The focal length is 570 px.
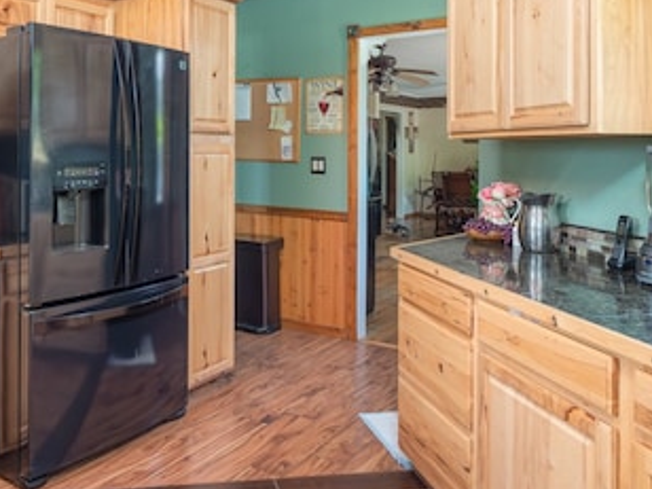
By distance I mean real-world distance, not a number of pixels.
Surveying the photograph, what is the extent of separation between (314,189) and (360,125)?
0.60 m

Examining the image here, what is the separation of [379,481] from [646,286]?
1.22 metres

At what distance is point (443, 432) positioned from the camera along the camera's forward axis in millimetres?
2204

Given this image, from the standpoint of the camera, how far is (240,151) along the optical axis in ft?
15.1

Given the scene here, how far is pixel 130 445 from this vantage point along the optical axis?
254 cm

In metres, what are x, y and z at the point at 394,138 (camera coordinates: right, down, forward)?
(1.15, -1.98, 10.67)

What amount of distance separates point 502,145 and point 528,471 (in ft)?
5.52

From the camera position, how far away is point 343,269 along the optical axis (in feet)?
14.1

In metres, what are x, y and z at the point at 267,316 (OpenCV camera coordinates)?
(-0.46, 0.49, 4.30)

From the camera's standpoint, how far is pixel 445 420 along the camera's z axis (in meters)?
2.18

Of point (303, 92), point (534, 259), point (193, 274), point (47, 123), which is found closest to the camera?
point (47, 123)

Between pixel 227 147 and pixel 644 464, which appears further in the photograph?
pixel 227 147

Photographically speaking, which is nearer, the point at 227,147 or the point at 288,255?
the point at 227,147

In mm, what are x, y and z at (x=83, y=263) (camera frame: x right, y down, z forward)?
(-954, 73, 2146)

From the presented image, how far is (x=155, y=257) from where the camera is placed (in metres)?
2.47

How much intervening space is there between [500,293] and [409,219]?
9.35 metres

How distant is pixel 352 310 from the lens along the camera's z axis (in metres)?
4.29

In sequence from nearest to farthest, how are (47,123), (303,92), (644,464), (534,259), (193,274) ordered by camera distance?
(644,464) → (47,123) → (534,259) → (193,274) → (303,92)

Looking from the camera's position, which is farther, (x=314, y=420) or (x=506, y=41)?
(x=314, y=420)

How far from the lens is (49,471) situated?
216cm

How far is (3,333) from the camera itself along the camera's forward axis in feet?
6.87

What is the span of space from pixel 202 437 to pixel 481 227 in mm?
1549

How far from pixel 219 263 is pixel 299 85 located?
184 centimetres
